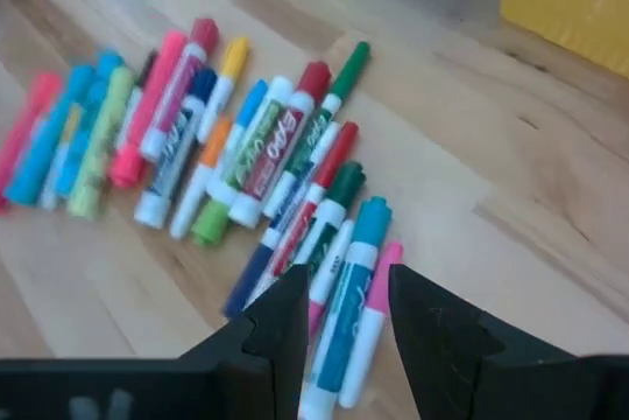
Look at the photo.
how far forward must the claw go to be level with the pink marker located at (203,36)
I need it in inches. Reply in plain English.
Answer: To be level with the pink marker located at (203,36), the gripper must still advance 8.5 inches.
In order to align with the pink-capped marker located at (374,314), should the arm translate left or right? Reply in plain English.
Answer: Compared with the jaws, the pink-capped marker located at (374,314) is off to the right.
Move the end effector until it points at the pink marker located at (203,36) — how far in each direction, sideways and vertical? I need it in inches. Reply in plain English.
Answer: To face the pink marker located at (203,36) head-on, the hand should translate 3.7 inches to the left and 3.1 inches up.
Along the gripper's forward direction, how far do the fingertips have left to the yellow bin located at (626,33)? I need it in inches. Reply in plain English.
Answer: The gripper's remaining advance to be level with the yellow bin is 4.6 inches.
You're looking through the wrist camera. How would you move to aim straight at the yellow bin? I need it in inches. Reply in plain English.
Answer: Relative to where the gripper currently aims, the yellow bin lies 5.9 inches to the right and 2.9 inches up.
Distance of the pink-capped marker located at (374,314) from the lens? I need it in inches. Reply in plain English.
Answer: From the viewpoint of this photo, the pink-capped marker located at (374,314) is 7.8 inches away.
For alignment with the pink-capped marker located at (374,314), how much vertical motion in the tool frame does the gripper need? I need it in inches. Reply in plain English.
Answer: According to the wrist camera, the pink-capped marker located at (374,314) sits relative to the claw's center line at 2.5 inches down.
